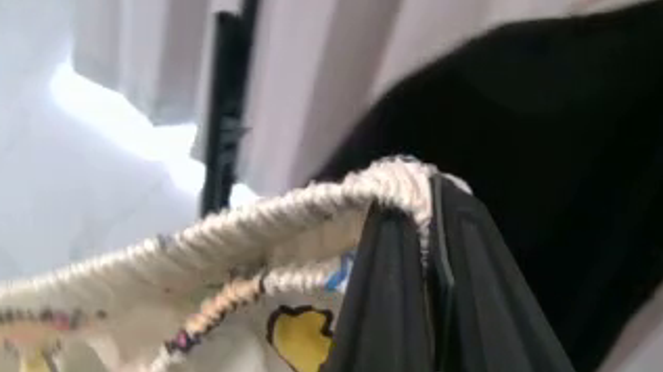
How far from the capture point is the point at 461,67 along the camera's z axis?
416 mm

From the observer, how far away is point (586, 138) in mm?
452

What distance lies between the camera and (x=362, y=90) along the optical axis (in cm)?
119.2

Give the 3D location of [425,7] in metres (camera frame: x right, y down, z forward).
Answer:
(0.139, -0.261, 0.994)

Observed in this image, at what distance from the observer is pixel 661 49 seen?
1.357 ft

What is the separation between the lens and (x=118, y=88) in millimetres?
1599

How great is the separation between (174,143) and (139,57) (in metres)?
0.20

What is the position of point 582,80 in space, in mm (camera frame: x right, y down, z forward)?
(159, -67, 423)

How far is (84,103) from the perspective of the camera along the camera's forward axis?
62.71 inches

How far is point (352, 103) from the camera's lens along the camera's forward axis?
4.038ft

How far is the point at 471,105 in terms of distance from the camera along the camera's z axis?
43.2cm

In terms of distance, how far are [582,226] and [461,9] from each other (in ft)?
1.75

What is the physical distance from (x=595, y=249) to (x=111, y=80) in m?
1.33

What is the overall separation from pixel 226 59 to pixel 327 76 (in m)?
0.49

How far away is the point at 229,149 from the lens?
0.83 m

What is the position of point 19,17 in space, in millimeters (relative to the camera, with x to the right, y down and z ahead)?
(-776, -421, 1746)
